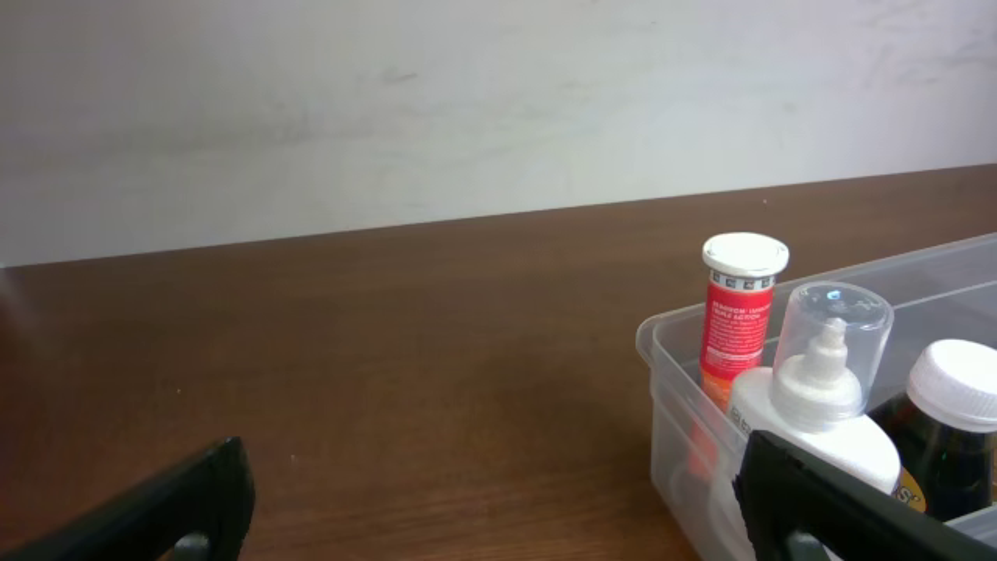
The off-center distance of the white cap at (x=954, y=373) from the gripper centerline is 0.166 m right.
The lateral correction needed for the dark bottle is to the right.
The picture puts the white cap at (x=954, y=373) at a depth of 0.183 m.
The along-axis distance from the fingertips to the dark bottle works out to 0.076 m.
